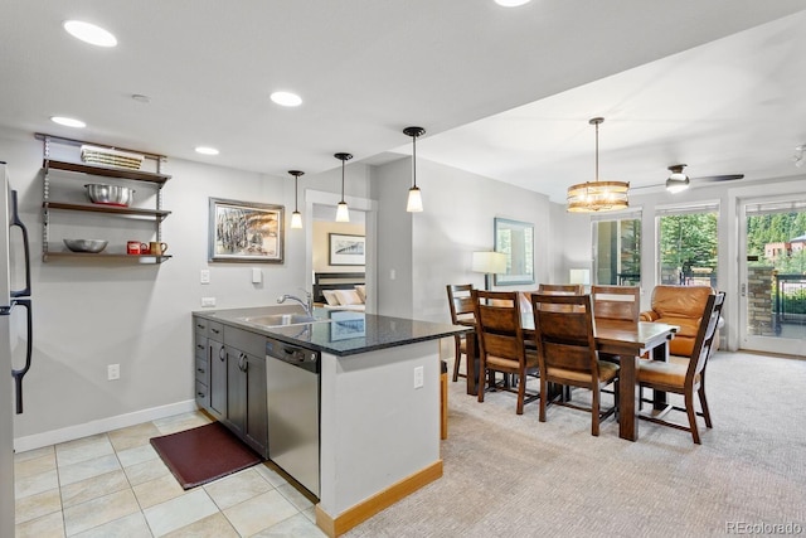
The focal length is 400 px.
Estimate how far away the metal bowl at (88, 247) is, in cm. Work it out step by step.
Edges: (64, 244), (107, 246)
Physical size ≈ 30.1 cm
Apparent size = √((107 − 64)² + (246 − 244)²) = 43 px
Depth = focal length × physical size ÷ apparent size = 400 × 30.1 ÷ 43 = 280.0 cm
